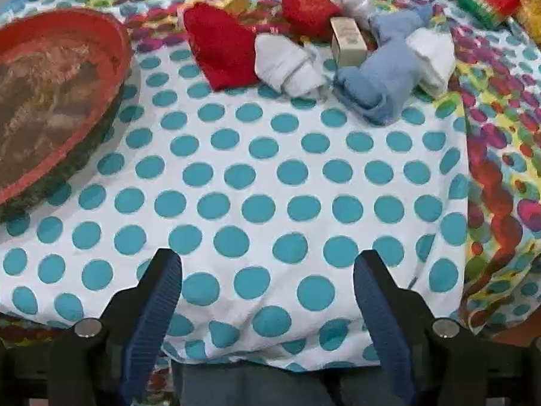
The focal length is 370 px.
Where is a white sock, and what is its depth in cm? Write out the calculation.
Location: (287, 63)
Opposite edges: (254, 47), (321, 88)
Size in the image = sqrt((321 - 254)**2 + (88 - 47)**2) = 79 px
Physical size ~ 7.1 cm
Depth = focal length * physical size / size in the image = 370 * 7.1 / 79 = 33.3 cm
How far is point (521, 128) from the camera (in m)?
0.316
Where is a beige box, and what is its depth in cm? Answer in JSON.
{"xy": [348, 41], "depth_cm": 35.0}
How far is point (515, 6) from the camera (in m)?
0.409
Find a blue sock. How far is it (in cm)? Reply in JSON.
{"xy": [378, 80], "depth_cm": 31.1}
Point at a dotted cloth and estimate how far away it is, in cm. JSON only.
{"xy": [274, 198], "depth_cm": 26.9}
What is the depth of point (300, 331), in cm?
21.3
